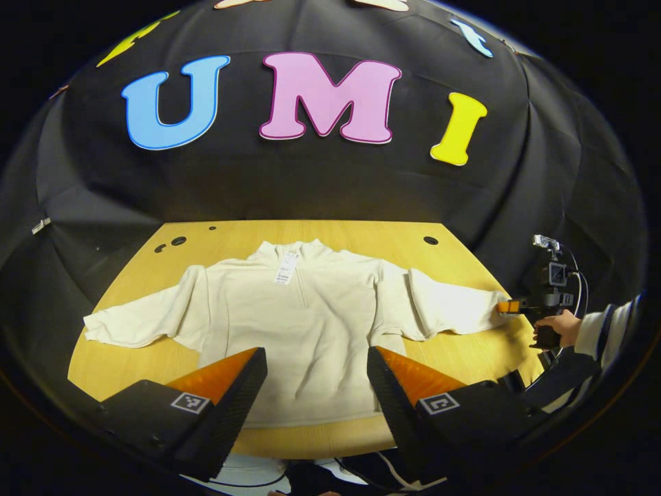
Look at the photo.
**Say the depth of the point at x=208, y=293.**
43 cm

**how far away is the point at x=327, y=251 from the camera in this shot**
62 cm

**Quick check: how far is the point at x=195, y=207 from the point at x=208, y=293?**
41 cm

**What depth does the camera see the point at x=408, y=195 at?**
70 cm

